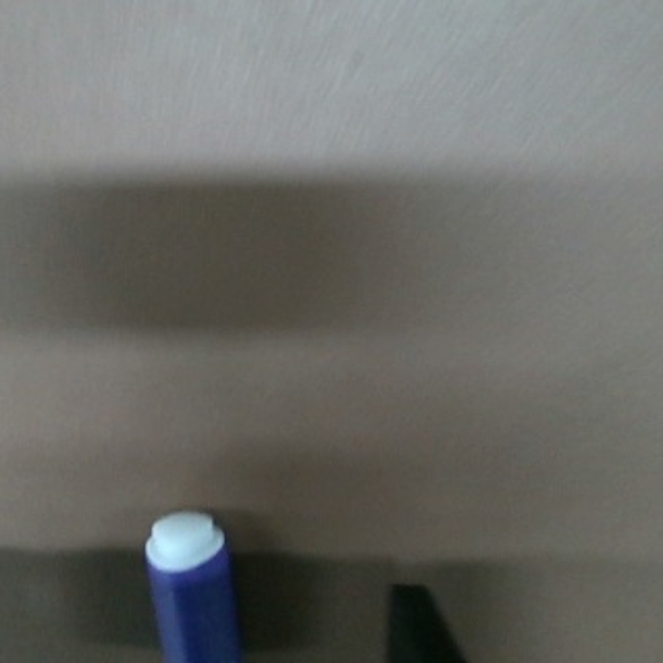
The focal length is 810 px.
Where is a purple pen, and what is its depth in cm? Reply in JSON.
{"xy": [186, 547], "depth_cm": 15.0}
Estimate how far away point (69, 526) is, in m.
0.154
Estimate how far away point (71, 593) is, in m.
0.158
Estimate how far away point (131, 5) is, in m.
0.132
